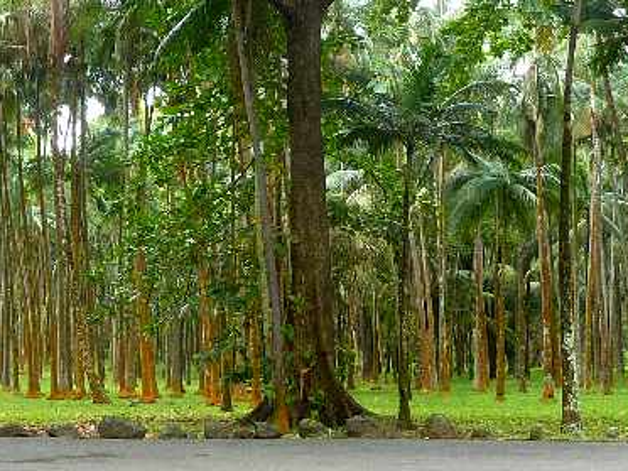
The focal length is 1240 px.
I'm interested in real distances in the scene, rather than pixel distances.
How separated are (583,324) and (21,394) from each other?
24163 mm

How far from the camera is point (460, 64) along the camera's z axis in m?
17.6

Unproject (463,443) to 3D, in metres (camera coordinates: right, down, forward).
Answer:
(1.59, 2.24, 13.67)

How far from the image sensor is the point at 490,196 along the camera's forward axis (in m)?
30.3

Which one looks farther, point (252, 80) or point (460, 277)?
point (460, 277)

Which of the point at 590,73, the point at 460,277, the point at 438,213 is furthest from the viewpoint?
the point at 460,277

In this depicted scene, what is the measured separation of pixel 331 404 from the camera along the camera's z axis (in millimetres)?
16053

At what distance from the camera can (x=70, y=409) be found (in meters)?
22.6

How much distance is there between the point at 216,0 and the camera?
16.9 metres

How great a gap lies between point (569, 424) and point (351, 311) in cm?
1279

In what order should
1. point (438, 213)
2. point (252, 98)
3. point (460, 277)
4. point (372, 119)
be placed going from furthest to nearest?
point (460, 277), point (438, 213), point (372, 119), point (252, 98)

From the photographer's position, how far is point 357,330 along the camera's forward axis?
41.9 m

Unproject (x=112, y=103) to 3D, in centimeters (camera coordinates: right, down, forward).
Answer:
(-510, -334, 3113)

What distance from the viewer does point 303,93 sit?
16444 mm

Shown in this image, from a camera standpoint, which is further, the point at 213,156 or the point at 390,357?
the point at 390,357

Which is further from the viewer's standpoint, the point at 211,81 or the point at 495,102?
the point at 495,102

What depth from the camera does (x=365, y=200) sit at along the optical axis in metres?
29.7

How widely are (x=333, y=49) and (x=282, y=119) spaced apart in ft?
7.81

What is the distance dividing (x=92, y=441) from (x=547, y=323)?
15610 mm

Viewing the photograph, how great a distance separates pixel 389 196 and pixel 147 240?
3986 mm

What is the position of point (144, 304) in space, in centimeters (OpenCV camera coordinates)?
(-316, 129, 2304)

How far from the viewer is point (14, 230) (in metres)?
37.4

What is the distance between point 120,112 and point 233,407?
10987 millimetres
